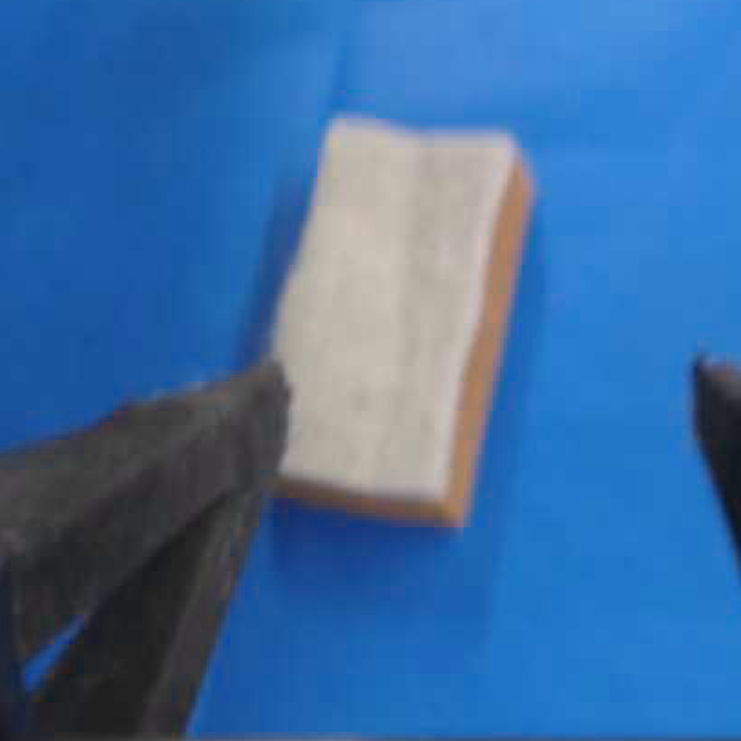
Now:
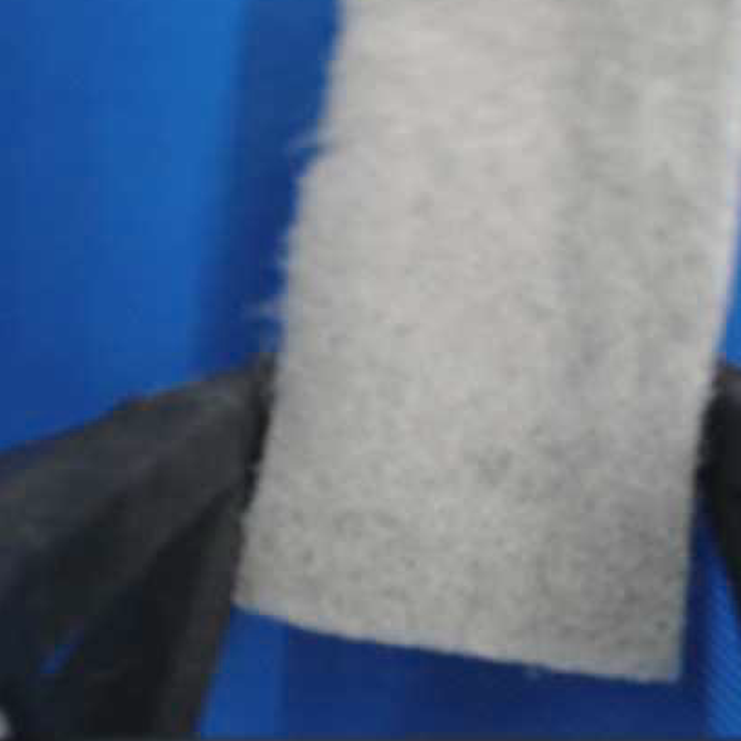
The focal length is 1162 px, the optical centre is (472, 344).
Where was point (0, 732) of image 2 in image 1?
on the gripper
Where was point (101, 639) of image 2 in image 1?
on the gripper
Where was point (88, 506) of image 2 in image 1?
on the gripper
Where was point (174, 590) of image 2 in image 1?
on the gripper
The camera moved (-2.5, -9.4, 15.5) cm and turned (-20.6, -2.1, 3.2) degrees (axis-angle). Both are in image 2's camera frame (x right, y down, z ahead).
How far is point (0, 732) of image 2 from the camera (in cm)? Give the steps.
Match in image 1: it moves with the camera, so can't triangulate
Estimated depth ~ 8.8 cm
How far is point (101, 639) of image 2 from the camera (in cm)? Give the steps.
Match in image 1: it moves with the camera, so can't triangulate
Estimated depth ~ 12.8 cm
